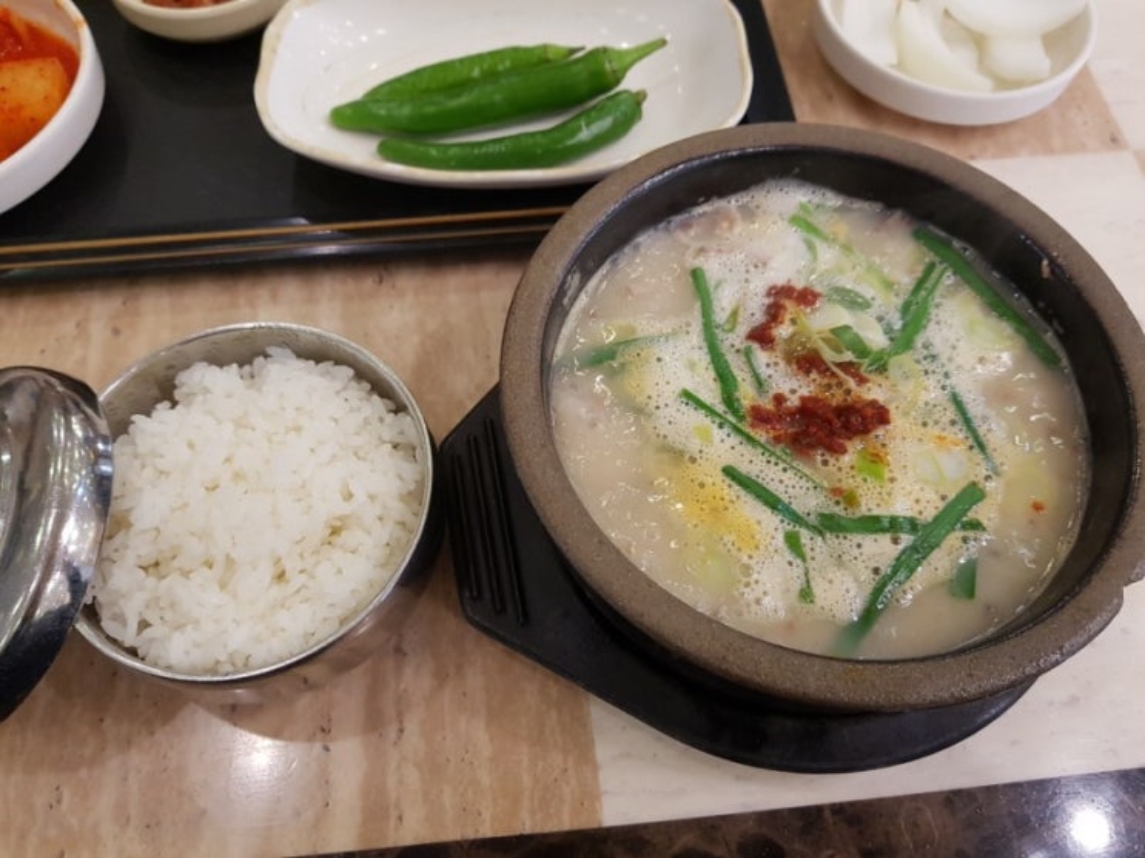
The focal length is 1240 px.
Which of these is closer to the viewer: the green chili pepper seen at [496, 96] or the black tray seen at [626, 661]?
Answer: The black tray
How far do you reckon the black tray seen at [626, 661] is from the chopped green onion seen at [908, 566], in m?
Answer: 0.080 m
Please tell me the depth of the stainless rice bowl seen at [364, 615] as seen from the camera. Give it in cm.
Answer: 32.8 cm
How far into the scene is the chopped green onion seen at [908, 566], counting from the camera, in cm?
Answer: 33.0 cm
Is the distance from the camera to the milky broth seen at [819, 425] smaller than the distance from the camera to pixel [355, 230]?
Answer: Yes
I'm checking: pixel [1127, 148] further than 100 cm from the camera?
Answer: No
